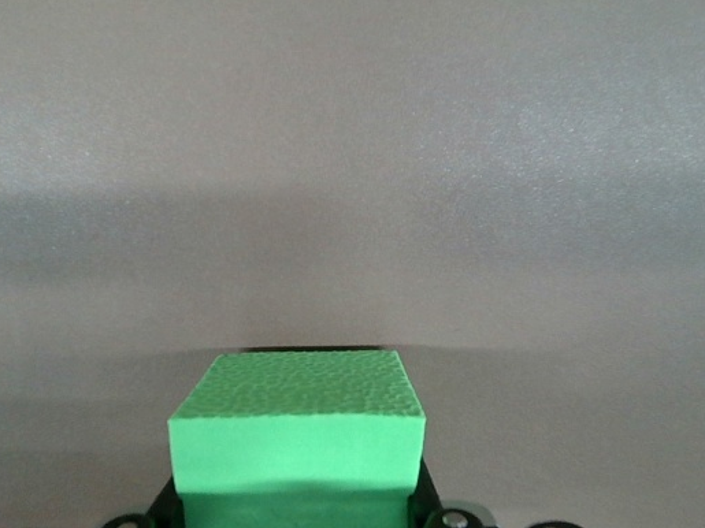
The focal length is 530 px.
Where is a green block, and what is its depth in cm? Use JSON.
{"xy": [297, 446], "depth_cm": 12.3}
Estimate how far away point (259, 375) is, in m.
0.15
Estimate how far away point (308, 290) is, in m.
0.19
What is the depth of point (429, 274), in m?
0.19
